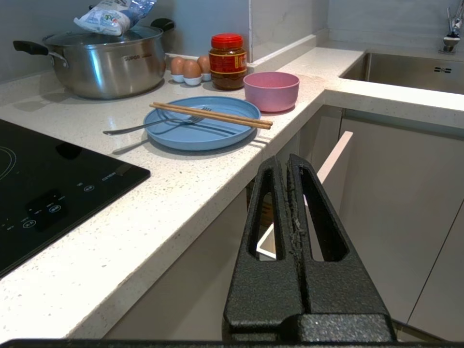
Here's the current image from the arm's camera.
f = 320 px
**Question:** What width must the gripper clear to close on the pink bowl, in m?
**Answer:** 0.104 meters

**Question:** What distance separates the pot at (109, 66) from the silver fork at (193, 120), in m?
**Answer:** 0.220 meters

